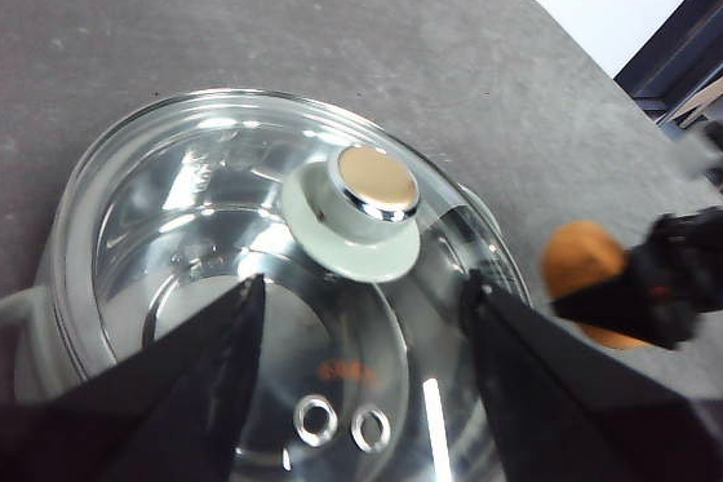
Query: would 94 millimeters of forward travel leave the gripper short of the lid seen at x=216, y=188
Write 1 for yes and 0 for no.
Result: 1
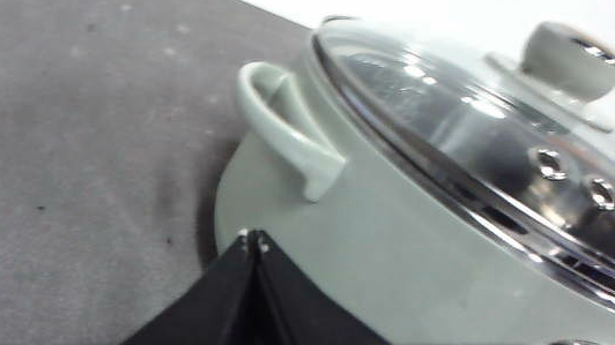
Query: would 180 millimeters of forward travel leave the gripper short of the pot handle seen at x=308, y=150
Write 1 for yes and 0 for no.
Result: 0
